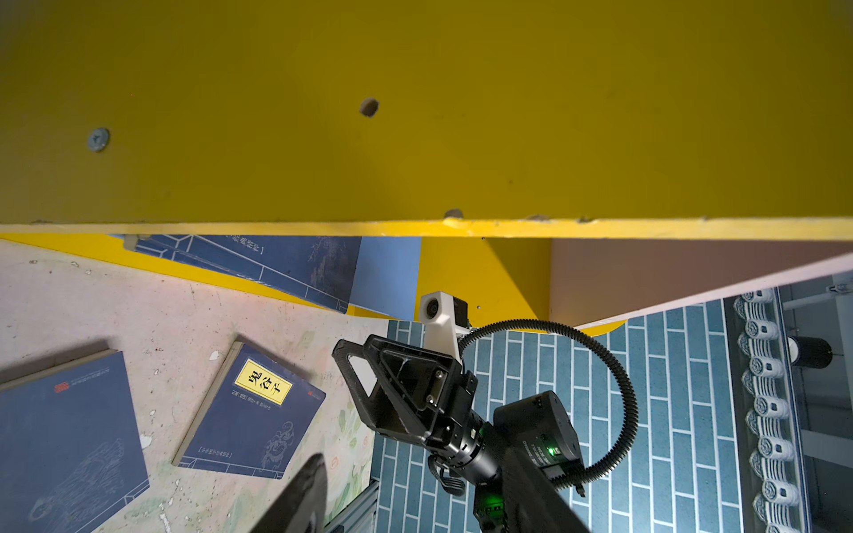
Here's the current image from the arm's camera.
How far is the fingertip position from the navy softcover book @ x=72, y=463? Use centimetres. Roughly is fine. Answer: 30 cm
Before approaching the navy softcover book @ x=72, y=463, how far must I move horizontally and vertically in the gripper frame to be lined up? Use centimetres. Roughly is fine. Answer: left 26 cm / down 12 cm
